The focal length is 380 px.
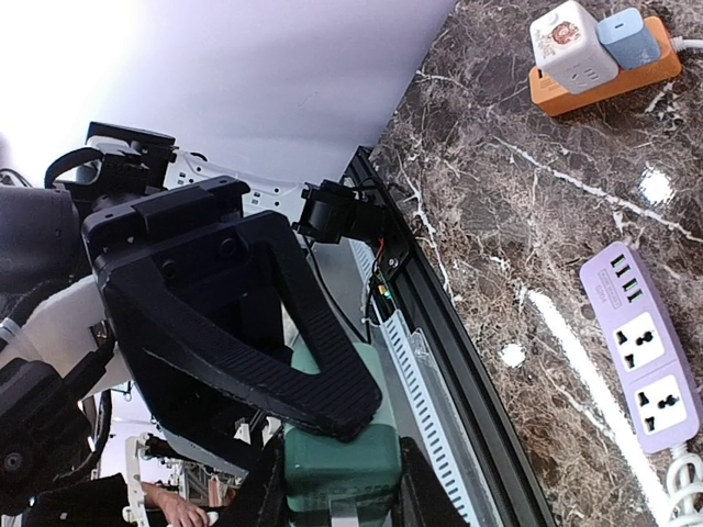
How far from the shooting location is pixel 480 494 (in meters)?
0.326

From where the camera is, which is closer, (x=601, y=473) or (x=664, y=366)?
(x=664, y=366)

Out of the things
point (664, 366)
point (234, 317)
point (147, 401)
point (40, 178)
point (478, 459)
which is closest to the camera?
point (147, 401)

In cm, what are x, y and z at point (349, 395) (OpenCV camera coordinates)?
(0.2, 3.0, 8.2)

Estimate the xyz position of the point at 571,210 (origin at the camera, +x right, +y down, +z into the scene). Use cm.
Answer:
(21.7, -5.2, 30.7)

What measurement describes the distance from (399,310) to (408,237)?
104mm

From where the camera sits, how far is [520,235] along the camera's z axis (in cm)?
36.2

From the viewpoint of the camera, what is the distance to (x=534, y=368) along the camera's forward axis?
0.316 metres

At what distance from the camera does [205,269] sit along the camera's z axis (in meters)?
0.113

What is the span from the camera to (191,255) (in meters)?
0.110

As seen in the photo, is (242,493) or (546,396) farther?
(546,396)

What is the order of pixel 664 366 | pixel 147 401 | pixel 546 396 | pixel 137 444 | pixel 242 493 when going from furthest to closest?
pixel 137 444 → pixel 546 396 → pixel 664 366 → pixel 147 401 → pixel 242 493

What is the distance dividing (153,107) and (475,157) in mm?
543

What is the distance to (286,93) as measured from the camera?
623mm

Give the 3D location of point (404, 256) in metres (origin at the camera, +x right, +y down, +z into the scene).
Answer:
(0.090, -0.012, 0.525)

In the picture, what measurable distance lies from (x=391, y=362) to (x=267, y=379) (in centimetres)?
45.6

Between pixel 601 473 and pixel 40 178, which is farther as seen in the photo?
pixel 40 178

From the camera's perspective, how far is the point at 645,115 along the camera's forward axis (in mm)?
239

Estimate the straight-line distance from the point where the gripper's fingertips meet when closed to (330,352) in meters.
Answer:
0.030

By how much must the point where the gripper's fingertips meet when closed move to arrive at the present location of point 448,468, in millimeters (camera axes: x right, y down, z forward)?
(123, 180, 283)

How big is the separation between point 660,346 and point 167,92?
0.737 m

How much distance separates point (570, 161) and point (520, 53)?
17.6 cm

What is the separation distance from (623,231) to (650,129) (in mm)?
96

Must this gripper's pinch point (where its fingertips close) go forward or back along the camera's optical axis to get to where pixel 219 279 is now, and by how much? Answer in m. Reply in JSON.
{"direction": "forward", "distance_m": 0.020}

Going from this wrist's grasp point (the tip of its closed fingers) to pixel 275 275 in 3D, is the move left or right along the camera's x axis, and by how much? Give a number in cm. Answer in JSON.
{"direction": "left", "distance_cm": 2.1}

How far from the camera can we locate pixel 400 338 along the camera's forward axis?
509 millimetres

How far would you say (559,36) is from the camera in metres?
0.231
